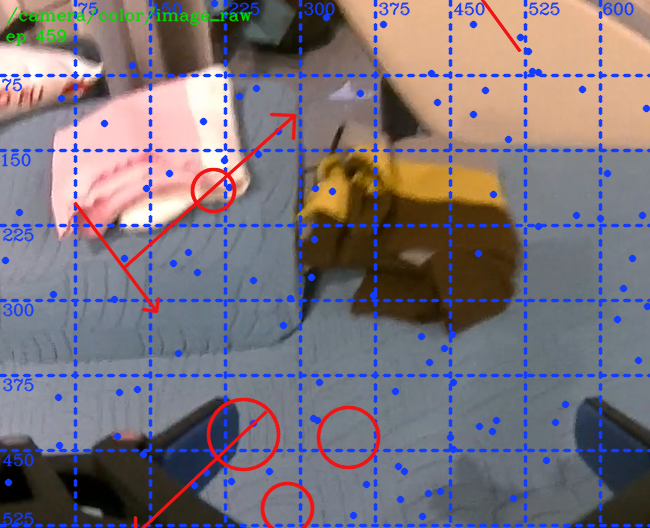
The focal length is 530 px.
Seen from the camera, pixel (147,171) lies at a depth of 553 mm.
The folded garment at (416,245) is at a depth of 547 mm.
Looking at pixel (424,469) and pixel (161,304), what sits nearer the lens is pixel (424,469).
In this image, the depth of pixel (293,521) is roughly 464 mm.
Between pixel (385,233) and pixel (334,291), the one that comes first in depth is pixel (385,233).
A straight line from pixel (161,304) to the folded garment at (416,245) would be 290 mm long.
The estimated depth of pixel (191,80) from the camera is 700 mm.
